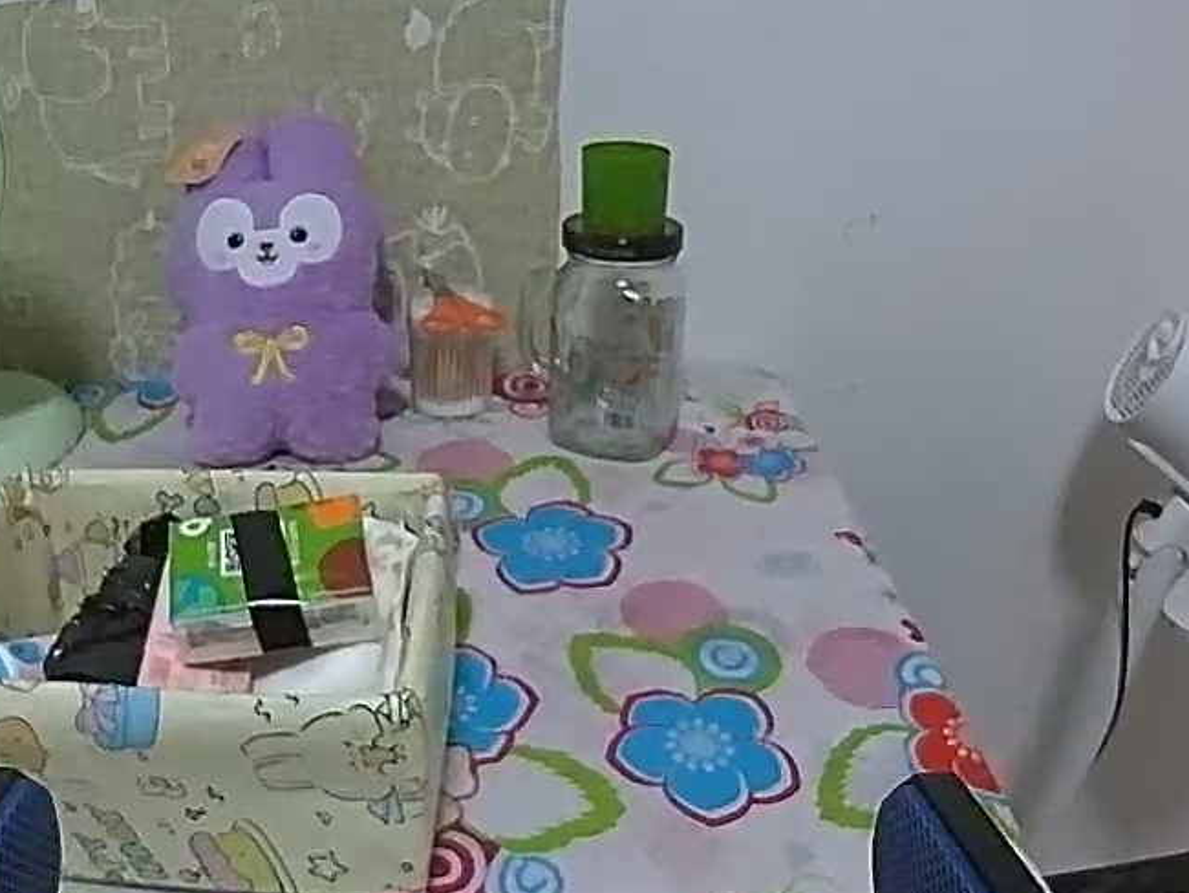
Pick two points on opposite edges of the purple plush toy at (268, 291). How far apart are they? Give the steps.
Real size ≈ 12.7 cm
Edge pixels: (174, 298), (377, 285)
Size in the image = √((377 − 174)² + (298 − 285)²) = 203 px
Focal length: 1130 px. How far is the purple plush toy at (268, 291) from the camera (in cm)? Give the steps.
Depth = focal length × real size / size in the image = 1130 × 12.7 / 203 = 70.7 cm
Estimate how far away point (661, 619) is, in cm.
54.4
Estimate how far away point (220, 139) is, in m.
0.709
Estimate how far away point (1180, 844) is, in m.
1.107
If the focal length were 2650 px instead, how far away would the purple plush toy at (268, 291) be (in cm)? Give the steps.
Depth = focal length × real size / size in the image = 2650 × 12.7 / 203 = 165.8 cm
